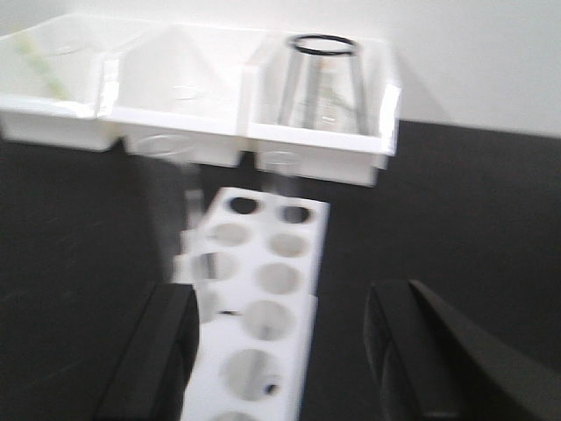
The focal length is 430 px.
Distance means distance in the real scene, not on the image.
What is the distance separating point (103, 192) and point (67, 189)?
39 mm

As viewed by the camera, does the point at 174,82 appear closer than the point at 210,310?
No

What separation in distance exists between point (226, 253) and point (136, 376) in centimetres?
16.2

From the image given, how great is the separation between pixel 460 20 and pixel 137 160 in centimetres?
45.5

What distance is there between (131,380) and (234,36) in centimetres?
61.5

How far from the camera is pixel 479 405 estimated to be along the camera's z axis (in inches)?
2.74

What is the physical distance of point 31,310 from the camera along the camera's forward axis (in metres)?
0.32

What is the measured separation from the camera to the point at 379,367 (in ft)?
0.32

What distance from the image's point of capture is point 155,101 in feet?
1.90

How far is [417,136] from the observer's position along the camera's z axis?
615 mm

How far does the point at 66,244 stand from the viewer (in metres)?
0.39

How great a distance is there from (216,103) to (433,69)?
1.061 ft

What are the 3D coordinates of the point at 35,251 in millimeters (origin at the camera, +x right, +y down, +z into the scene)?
(-210, 47, 376)

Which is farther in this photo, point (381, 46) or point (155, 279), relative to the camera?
point (381, 46)

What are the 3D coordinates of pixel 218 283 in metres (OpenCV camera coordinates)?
(-0.031, 0.044, 0.219)

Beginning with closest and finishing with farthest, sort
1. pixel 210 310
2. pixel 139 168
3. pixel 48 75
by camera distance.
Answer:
pixel 210 310
pixel 139 168
pixel 48 75

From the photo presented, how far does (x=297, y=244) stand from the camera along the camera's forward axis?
24.8 cm

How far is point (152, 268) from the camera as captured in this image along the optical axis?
1.196 ft

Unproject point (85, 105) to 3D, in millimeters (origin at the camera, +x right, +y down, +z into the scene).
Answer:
(-214, -100, 482)

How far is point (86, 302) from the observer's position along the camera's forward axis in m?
0.33

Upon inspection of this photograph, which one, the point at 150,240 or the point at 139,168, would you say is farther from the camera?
the point at 139,168

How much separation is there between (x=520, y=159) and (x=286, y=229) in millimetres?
443

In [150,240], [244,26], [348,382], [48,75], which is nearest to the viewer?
[348,382]
